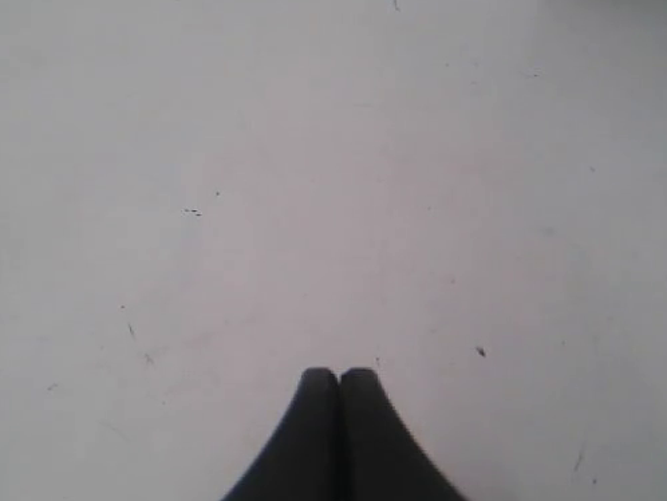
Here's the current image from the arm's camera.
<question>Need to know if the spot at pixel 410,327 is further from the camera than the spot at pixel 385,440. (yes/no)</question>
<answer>Yes.</answer>
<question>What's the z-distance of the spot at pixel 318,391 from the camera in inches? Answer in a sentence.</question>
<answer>The spot at pixel 318,391 appears at a camera distance of 4.1 inches.</answer>
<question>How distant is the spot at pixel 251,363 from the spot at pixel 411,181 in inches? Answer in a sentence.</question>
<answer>distance from the spot at pixel 411,181 to the spot at pixel 251,363 is roughly 4.9 inches</answer>
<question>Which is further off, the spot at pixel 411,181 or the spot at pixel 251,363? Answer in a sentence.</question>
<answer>Measured from the camera, the farther of the spot at pixel 411,181 and the spot at pixel 251,363 is the spot at pixel 411,181.</answer>
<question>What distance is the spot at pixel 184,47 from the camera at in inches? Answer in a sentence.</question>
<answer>The spot at pixel 184,47 has a depth from the camera of 16.2 inches.</answer>
